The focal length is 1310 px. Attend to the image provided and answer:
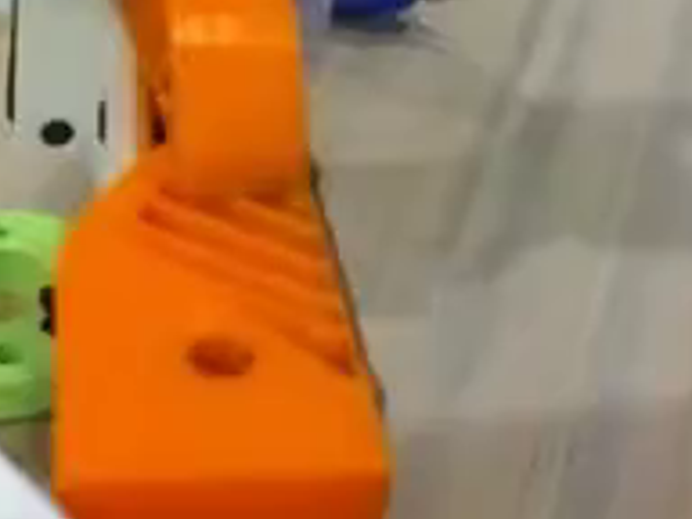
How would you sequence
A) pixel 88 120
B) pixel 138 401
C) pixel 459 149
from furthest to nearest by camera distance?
1. pixel 459 149
2. pixel 88 120
3. pixel 138 401

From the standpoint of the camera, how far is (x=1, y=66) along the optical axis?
55.8cm

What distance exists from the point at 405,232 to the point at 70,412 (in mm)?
347

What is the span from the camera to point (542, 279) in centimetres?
47.7

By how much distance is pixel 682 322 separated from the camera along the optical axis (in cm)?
46.5

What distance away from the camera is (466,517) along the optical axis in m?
0.382

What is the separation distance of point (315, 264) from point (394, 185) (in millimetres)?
337

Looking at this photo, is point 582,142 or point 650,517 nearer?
point 650,517

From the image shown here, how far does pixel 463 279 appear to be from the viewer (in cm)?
47.2

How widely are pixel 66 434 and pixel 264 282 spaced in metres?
0.039

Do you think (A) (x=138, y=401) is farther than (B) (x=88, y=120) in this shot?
No

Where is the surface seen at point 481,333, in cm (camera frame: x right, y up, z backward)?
(4.4, -2.5, -44.9)

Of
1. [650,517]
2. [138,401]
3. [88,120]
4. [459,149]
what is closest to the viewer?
[138,401]

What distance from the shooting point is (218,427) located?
151mm

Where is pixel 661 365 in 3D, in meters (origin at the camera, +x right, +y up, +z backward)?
(0.102, -0.034, -0.446)

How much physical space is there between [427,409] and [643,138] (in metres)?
0.200

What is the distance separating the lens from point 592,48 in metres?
0.623

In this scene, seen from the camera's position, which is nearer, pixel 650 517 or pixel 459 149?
pixel 650 517

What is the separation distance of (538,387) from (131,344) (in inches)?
11.26

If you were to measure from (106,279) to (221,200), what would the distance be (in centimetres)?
2.5

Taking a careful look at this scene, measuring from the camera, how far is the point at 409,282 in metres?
0.467

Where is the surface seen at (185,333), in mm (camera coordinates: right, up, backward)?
(-20, -9, -163)

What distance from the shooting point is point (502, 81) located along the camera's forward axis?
589mm
